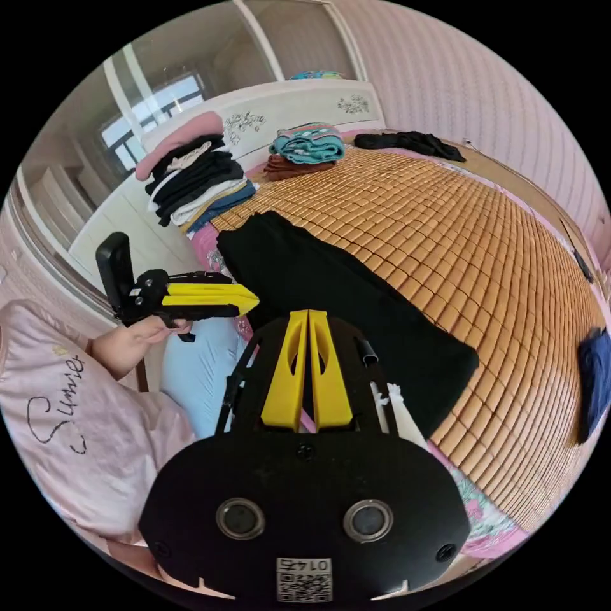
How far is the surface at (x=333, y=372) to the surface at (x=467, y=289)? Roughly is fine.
Around 29cm, point to point.
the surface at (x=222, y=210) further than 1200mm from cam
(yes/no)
No
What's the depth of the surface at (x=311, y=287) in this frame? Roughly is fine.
The camera is 26cm from the surface at (x=311, y=287).
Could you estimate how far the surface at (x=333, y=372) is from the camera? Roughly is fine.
I'd estimate 7cm.
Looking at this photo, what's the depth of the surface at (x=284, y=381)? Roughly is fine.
The surface at (x=284, y=381) sits about 7cm away.
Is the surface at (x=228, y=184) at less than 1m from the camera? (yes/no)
Yes
